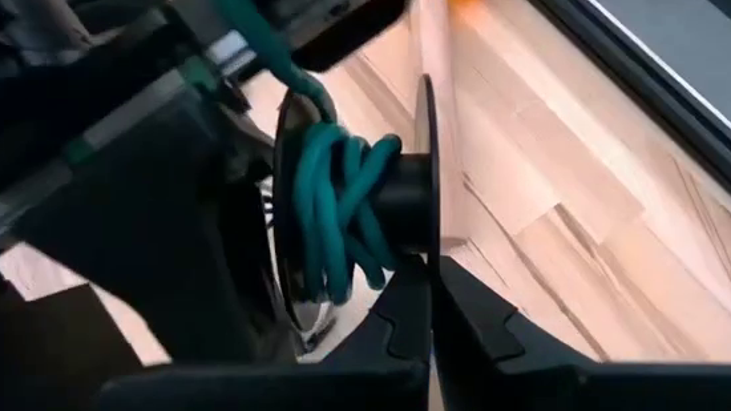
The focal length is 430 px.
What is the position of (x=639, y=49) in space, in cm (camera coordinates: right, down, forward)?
(20.2, -11.5, 30.6)

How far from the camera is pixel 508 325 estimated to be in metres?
0.068

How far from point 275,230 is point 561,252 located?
0.236m

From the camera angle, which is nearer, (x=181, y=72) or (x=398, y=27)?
(x=181, y=72)

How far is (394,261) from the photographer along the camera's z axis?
0.356 ft

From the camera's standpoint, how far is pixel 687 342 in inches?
10.06

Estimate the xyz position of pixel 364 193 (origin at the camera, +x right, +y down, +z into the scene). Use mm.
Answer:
(0, -3, 109)

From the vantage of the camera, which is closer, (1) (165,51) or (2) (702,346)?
(1) (165,51)

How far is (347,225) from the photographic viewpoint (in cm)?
10.8

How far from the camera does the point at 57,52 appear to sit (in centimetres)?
8.2

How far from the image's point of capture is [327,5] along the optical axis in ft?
0.297

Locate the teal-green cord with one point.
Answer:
[334, 210]

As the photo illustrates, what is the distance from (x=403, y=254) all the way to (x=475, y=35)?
0.938 ft

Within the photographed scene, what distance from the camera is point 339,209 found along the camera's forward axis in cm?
10.7

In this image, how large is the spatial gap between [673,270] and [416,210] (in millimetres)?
252

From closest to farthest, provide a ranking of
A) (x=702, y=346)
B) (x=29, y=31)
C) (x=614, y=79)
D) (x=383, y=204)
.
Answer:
(x=29, y=31) → (x=383, y=204) → (x=702, y=346) → (x=614, y=79)

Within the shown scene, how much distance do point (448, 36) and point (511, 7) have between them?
0.081 meters

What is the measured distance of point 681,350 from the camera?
25.4 centimetres
